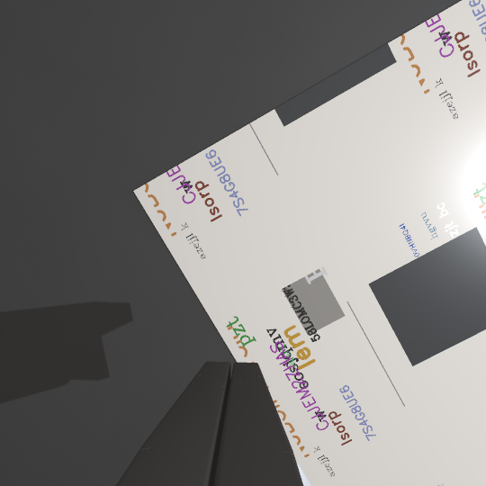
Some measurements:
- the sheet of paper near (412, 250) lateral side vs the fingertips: right
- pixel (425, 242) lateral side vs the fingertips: right
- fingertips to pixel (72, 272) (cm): 10.4
